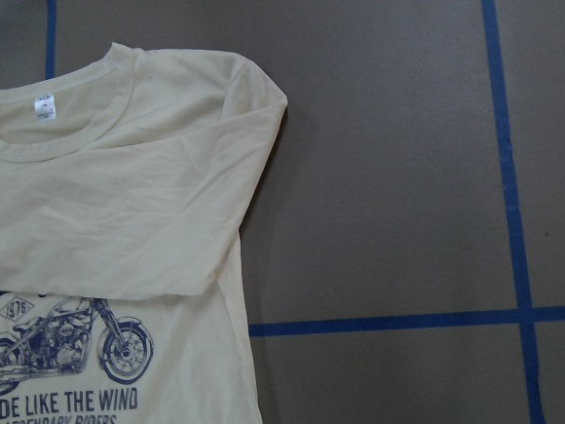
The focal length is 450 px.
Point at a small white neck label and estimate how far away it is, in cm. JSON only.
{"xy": [44, 104], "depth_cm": 42.6}
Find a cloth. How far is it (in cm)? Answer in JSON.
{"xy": [132, 155], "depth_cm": 39.8}
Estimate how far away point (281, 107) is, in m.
0.360
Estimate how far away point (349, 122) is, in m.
0.367
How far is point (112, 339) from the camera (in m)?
0.379
